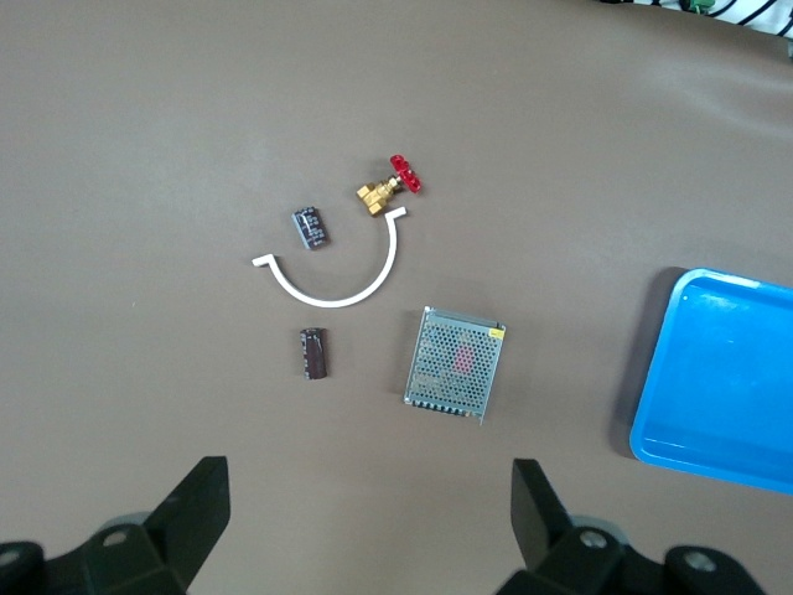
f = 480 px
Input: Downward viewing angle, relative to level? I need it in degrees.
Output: 84°.
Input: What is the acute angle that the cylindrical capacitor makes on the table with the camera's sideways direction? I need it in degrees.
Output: 86°.
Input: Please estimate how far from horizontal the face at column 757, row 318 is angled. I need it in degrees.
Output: 0°.
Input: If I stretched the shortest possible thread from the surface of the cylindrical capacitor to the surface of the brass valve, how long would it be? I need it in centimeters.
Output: 15 cm.
